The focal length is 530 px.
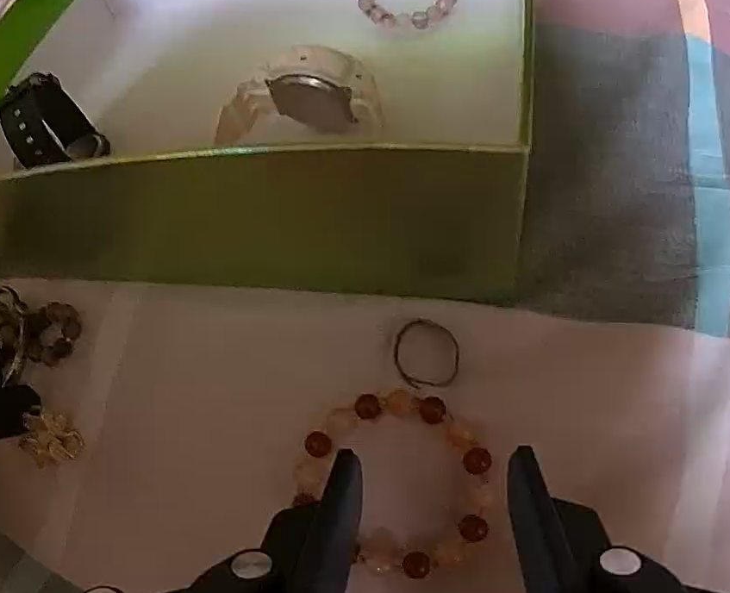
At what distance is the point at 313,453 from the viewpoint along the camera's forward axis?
0.504ft

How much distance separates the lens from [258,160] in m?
0.117

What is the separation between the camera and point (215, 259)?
0.167m

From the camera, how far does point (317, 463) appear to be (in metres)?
0.153

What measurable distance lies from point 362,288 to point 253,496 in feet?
0.242

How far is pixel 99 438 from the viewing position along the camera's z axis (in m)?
0.172

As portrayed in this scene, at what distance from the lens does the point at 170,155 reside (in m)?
0.120

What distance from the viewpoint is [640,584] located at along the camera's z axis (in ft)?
0.203

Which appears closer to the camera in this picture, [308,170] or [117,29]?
[308,170]

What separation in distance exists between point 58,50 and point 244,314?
0.781 ft

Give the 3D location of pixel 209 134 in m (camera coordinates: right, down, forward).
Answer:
(-0.072, -0.073, 0.226)

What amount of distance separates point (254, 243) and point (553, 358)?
0.313ft

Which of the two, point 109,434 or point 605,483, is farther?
point 109,434

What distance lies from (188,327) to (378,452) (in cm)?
8.2

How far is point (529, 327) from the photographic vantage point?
157 millimetres

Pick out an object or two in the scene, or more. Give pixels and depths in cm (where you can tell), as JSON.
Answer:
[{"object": "red-orange bead bracelet", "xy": [399, 483]}, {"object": "white watch", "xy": [299, 100], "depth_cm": 19.1}, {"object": "black watch", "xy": [45, 116]}, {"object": "thin dark ring", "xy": [427, 352]}, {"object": "green box", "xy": [240, 224], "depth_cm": 14.5}]

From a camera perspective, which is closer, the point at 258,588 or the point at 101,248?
the point at 258,588

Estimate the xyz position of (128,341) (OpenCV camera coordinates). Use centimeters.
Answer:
(-9.0, 1.6, 18.6)
